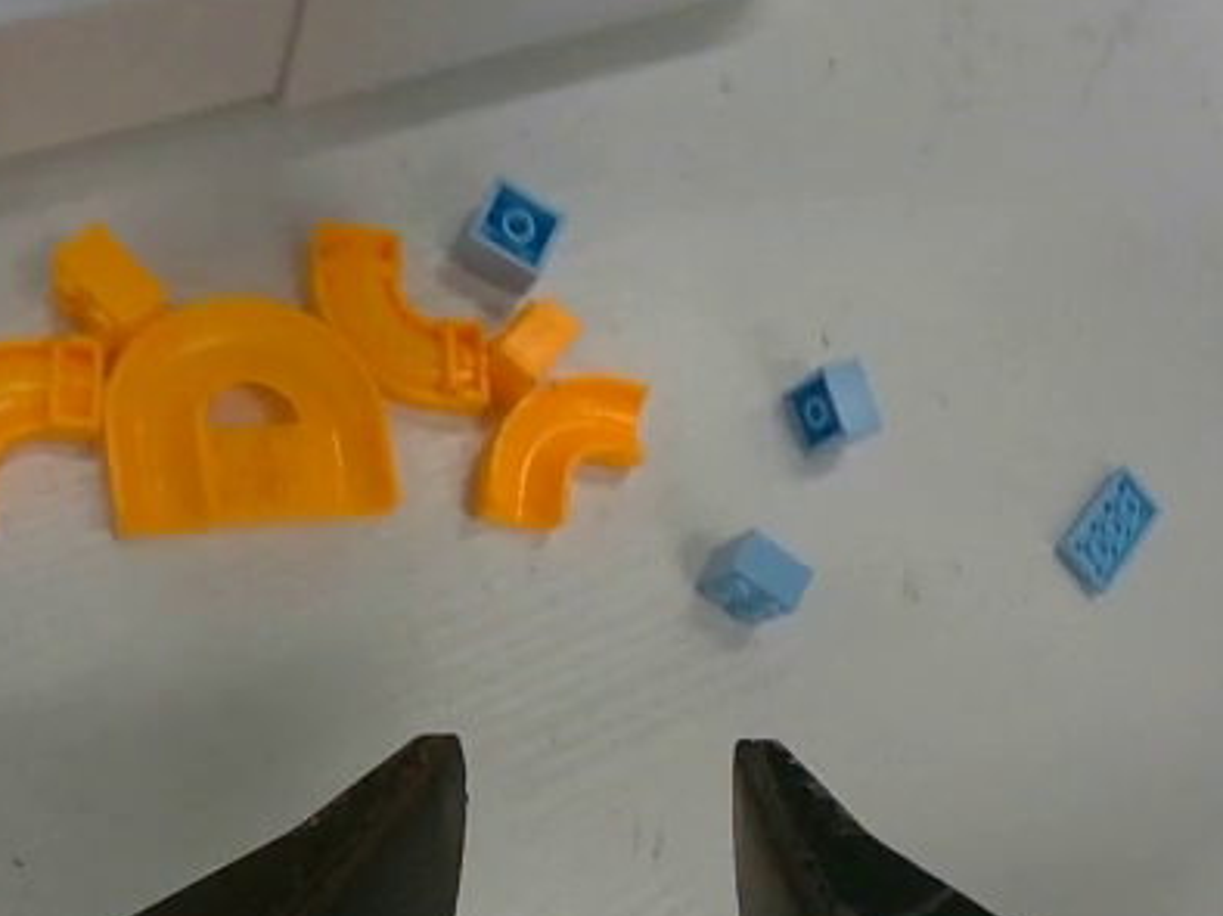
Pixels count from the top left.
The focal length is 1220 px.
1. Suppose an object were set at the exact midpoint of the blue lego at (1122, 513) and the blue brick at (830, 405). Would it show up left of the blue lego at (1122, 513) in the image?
Yes
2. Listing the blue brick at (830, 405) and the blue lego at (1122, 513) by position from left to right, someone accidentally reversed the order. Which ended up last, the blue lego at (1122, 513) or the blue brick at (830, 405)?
The blue brick
